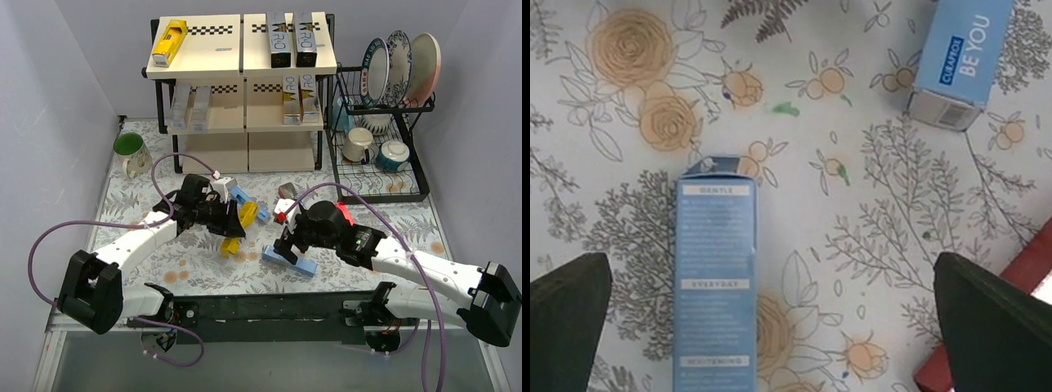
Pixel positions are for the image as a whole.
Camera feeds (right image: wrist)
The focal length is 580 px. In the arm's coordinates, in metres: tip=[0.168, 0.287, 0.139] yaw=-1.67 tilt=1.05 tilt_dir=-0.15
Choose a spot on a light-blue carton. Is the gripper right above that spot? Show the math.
Light-blue carton: at (716, 379)
Spot straight below the gripper: (755, 278)
Error right in the image: about -0.015 m
Error up in the image: about -0.040 m
Image right, in the arm's axes = (cos(yaw), sin(yaw)) = (cos(-1.67), sin(-1.67)) = (-0.099, -0.995)
Image up, in the arm's axes = (-sin(yaw), cos(yaw)) = (0.995, -0.099)
Move = error right * image right + error up * image up = -0.015 * (-0.099, -0.995) + (-0.040) * (0.995, -0.099) = (-0.038, 0.019) m
Goal = tip + move = (0.168, 0.287) + (-0.038, 0.019) = (0.130, 0.306) m
Length of the move = sqrt((-0.038)^2 + 0.019^2) = 0.042 m
Lined up (within 0.02 m)? 0.042 >= 0.02, so no
